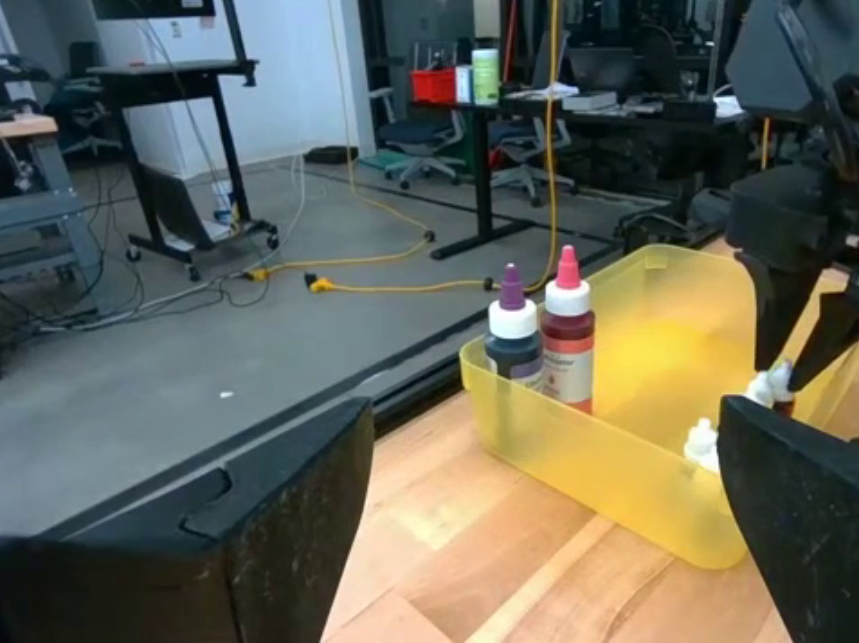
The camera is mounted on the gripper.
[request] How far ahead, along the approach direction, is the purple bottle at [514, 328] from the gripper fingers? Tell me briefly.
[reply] Looking down the gripper's axis, the fingertips are behind the purple bottle at [514, 328] by 21.8cm.
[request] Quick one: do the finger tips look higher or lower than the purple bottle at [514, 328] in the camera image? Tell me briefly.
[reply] In the camera image, the finger tips appear lower than the purple bottle at [514, 328].
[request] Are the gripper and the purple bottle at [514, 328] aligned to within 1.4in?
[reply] nope
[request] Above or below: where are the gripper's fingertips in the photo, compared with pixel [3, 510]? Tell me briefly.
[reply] In the photo, the gripper's fingertips are above pixel [3, 510].
